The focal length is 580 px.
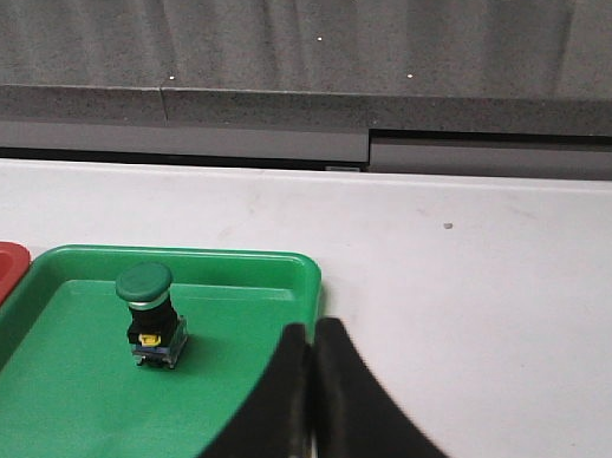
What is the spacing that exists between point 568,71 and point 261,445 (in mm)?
628

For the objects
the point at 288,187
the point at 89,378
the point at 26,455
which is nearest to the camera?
the point at 26,455

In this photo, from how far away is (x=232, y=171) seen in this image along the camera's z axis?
658 mm

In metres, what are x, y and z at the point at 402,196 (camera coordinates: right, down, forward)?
(0.101, -0.034, 0.602)

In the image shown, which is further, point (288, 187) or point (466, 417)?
point (288, 187)

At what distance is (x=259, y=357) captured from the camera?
44.7 centimetres

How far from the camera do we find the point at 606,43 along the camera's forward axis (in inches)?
25.92

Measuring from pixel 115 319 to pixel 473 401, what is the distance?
11.38 inches

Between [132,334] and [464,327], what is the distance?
0.252 m

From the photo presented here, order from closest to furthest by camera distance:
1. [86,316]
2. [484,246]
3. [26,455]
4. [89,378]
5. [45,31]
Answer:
[26,455], [89,378], [86,316], [484,246], [45,31]

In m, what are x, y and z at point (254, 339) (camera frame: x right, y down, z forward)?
(-0.040, 0.087, 0.461)

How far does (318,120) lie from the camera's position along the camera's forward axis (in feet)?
1.999

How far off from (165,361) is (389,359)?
167mm

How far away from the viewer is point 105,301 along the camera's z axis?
19.83 inches

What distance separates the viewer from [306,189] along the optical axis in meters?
0.623

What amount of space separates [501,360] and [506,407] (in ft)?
0.132

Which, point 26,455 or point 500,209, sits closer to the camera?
point 26,455

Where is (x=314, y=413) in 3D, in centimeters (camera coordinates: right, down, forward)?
(0.1, 2.9, 9.3)

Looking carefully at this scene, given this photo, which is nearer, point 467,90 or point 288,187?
point 467,90

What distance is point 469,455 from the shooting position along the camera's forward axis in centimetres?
37.4

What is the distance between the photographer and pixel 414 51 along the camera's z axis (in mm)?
664

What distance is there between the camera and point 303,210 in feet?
1.943
